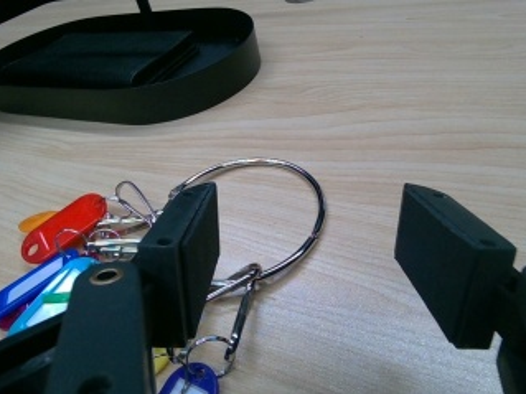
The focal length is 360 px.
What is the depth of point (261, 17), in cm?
39.8
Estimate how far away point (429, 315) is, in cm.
13.2
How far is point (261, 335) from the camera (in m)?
0.137
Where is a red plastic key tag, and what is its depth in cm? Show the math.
Pixel: (79, 216)
Opposite edges: (23, 258), (104, 200)
Span in pixels = √((104 - 23)² + (258 - 200)²) = 100 px
Physical span ≈ 4.8 cm
Distance = focal length × physical span / span in pixels = 360 × 4.8 / 100 = 17.3 cm
